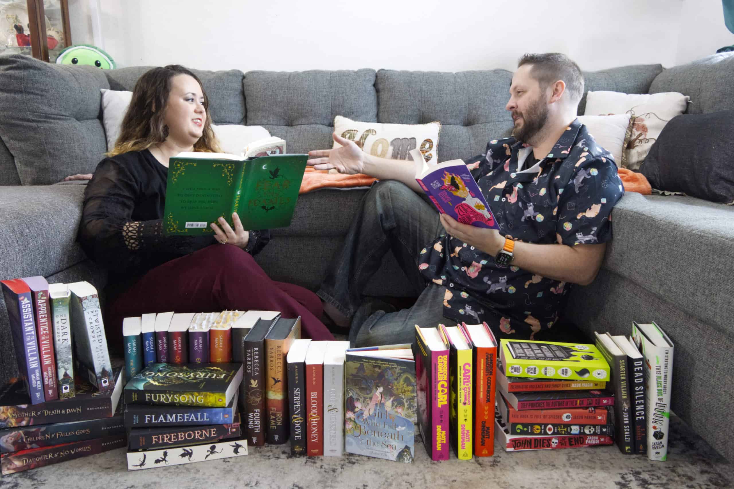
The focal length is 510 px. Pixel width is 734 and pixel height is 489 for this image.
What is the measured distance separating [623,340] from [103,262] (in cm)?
122

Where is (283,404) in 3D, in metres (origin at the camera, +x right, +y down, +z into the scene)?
(-0.17, 0.33, 1.04)

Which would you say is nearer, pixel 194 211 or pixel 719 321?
pixel 719 321

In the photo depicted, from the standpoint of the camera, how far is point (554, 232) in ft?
4.07

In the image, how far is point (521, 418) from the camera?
104 centimetres

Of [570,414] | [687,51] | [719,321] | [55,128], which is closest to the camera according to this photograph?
[719,321]

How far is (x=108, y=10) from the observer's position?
103 inches

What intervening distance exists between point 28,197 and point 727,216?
5.56ft

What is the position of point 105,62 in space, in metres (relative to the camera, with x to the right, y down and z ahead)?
(-1.26, -0.88, 2.47)

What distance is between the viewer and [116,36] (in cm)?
264

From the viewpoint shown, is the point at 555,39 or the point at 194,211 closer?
the point at 194,211

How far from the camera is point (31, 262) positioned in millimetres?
1146

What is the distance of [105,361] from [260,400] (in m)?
0.32

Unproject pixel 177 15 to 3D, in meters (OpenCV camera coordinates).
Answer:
(-0.97, -1.17, 2.61)

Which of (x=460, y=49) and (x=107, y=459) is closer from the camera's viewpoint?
(x=107, y=459)

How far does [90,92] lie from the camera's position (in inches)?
78.6

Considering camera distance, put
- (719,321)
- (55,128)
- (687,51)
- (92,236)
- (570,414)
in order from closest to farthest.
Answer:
(719,321)
(570,414)
(92,236)
(55,128)
(687,51)

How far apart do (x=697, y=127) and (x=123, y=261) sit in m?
1.75

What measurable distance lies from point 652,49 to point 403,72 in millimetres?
1342

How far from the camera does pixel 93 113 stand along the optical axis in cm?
202

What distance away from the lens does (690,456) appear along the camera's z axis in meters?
1.04

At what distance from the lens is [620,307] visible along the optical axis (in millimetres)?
1213

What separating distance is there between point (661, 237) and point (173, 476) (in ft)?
3.47
